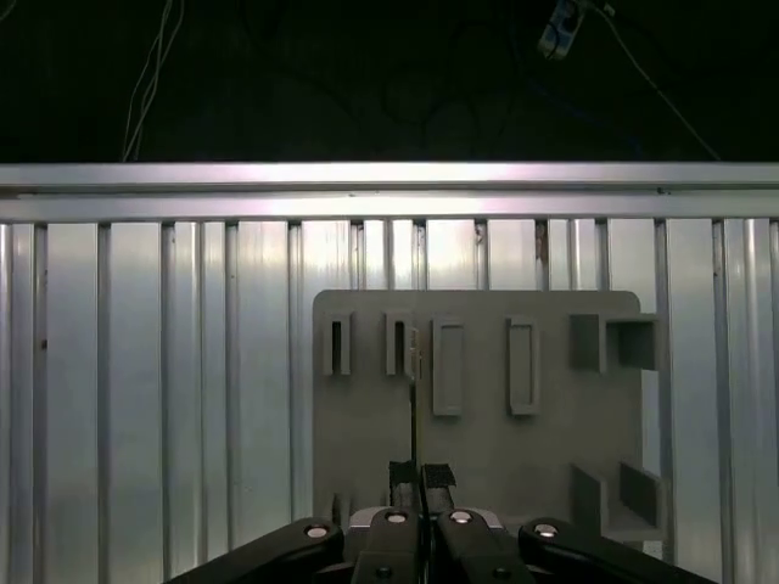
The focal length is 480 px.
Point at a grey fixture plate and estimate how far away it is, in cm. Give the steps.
Location: (486, 438)
Edges: (315, 414), (641, 416)
Apparent size = sqrt((641 - 315)**2 + (416 - 414)**2) = 326 px
Physical size ~ 20.5 cm
Depth = focal length * physical size / apparent size = 480 * 20.5 / 326 = 30.2 cm
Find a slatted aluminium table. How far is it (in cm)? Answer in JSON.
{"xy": [145, 366], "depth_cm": 29.9}
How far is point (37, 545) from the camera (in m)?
0.295
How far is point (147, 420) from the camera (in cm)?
29.8
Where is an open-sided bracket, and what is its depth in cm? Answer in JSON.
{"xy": [620, 340], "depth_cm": 30.2}
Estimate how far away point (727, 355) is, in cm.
31.5
